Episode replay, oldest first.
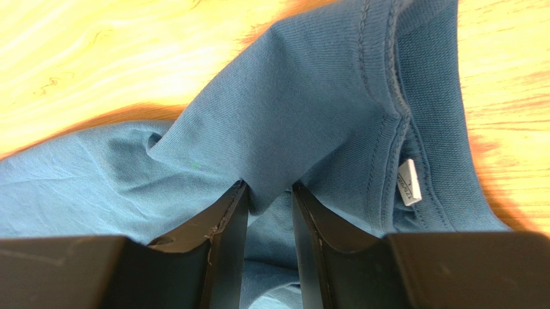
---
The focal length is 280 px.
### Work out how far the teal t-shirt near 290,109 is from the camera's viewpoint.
0.113 m

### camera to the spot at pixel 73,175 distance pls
0.231 m

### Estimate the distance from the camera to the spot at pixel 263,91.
0.111 m

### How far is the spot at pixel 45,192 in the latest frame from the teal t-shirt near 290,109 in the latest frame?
0.301 m

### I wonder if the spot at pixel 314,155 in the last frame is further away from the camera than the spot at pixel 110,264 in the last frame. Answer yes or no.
yes

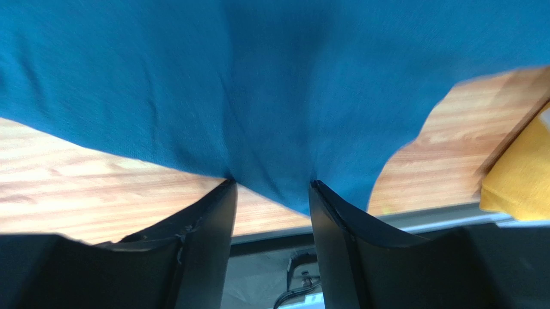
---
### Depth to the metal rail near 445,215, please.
0.231 m

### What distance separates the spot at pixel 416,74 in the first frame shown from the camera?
0.092 m

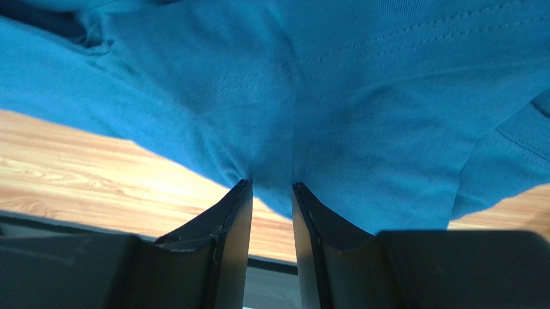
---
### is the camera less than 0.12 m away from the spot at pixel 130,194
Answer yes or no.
no

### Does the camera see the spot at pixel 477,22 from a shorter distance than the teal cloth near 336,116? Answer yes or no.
yes

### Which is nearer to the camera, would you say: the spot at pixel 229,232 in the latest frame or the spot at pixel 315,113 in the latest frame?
the spot at pixel 229,232 in the latest frame

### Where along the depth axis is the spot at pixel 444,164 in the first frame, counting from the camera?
0.105 m

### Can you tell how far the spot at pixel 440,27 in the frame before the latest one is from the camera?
0.110 m

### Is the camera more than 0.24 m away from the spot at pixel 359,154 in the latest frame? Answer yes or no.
no

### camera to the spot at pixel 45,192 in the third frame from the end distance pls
0.283 m

